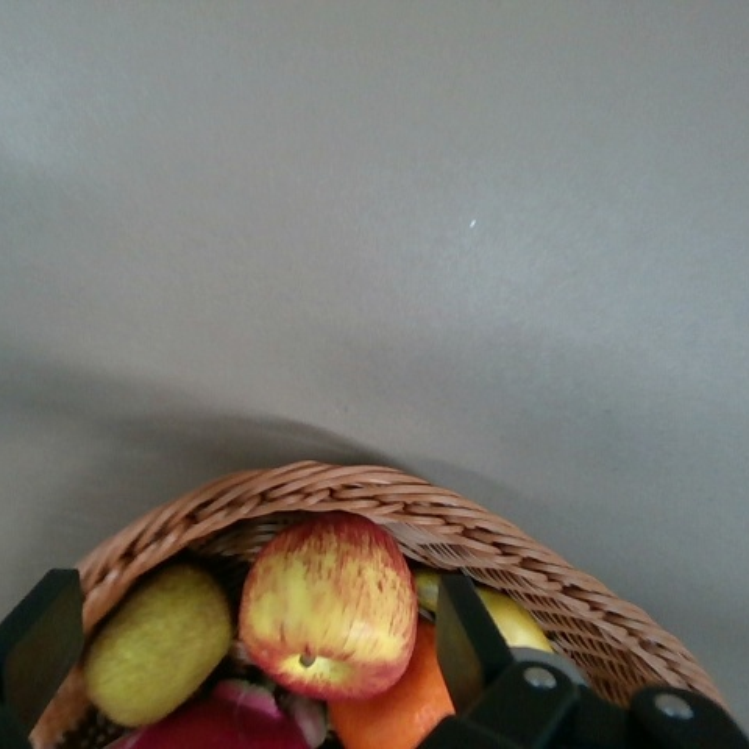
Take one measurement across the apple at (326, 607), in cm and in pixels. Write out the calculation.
Physical span ≈ 6.8 cm
Edges: (239, 607), (417, 607)
Span in the image = 417 - 239 = 178 px
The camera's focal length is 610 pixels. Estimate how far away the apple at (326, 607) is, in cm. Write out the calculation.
Distance = focal length · physical span / span in the image = 610 · 6.8 / 178 = 23.3 cm
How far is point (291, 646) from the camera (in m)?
0.219
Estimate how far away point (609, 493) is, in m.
0.303
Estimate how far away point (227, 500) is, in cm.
22.6
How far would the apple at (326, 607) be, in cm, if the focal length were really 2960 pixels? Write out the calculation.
Distance = focal length · physical span / span in the image = 2960 · 6.8 / 178 = 113.1 cm
